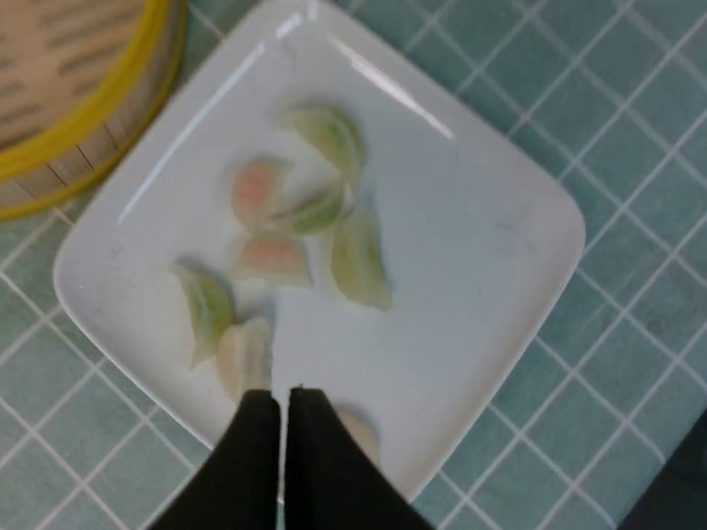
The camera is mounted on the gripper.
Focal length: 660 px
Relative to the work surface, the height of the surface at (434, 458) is 0.016 m.
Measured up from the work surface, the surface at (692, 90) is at 0.000 m.
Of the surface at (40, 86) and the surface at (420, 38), the surface at (420, 38) is lower.
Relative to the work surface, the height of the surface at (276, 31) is 0.019 m.
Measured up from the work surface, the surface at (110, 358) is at 0.021 m.
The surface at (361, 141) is 0.015 m above the work surface.
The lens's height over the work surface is 0.384 m.
